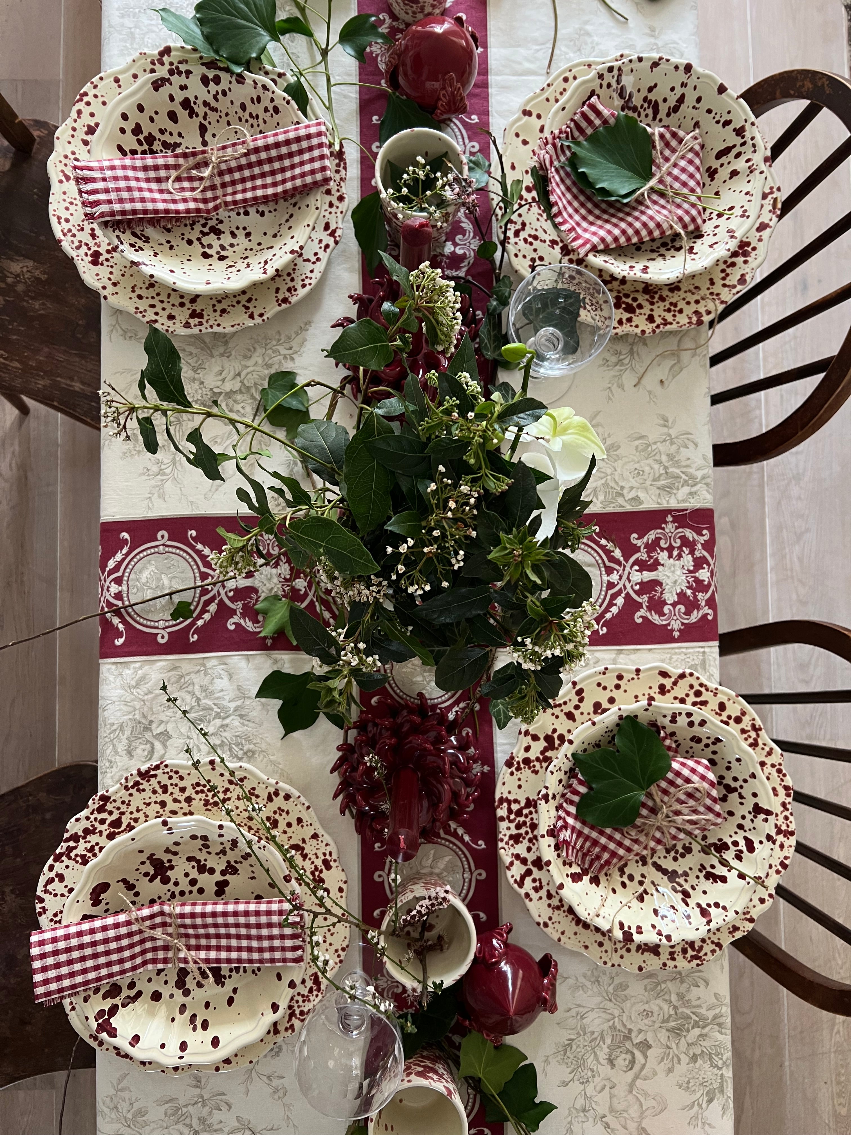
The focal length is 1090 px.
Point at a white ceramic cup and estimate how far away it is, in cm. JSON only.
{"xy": [406, 158], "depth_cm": 99.2}
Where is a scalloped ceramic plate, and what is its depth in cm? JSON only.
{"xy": [532, 780], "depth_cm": 101.1}
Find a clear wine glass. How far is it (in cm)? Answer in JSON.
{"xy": [348, 1052], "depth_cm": 82.8}
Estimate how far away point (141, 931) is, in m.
0.966
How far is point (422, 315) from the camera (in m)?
0.802
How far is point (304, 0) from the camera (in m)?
1.068
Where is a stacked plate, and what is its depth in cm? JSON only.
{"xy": [674, 877], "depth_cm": 99.9}
